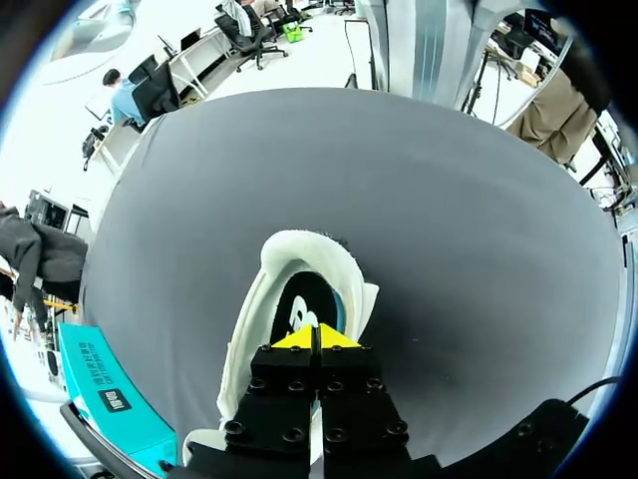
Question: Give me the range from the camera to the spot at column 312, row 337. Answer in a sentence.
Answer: Along the camera's viewing axis, the spot at column 312, row 337 is 0.098 m out.

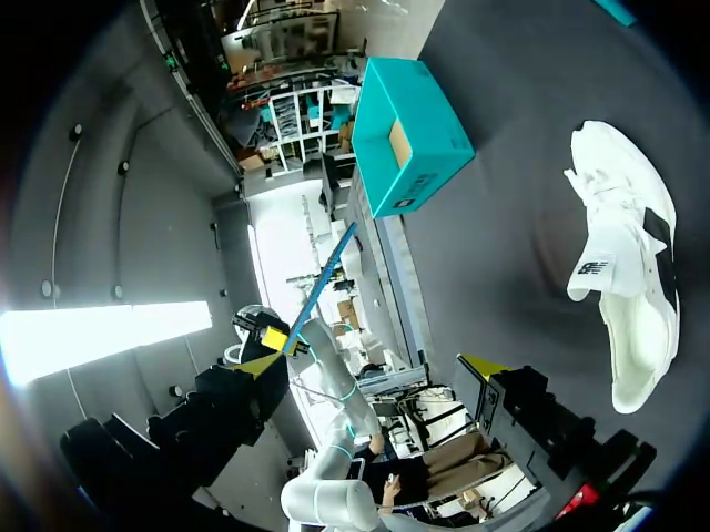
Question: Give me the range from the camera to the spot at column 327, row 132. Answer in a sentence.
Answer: Along the camera's viewing axis, the spot at column 327, row 132 is 3.560 m out.

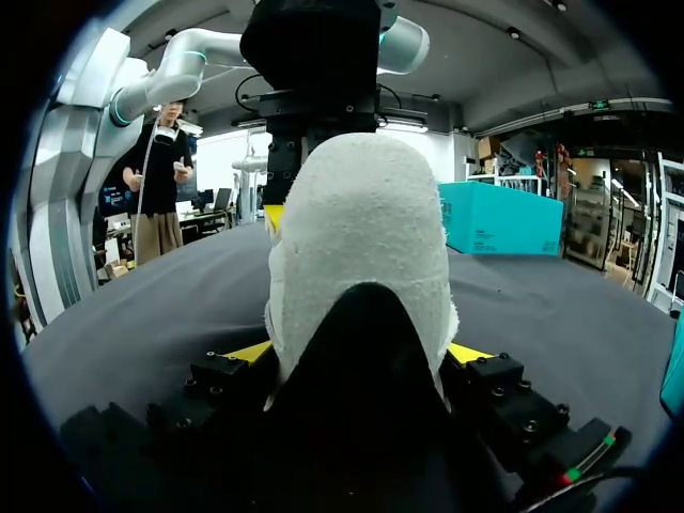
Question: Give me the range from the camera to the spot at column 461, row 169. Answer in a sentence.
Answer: Along the camera's viewing axis, the spot at column 461, row 169 is 4.441 m out.

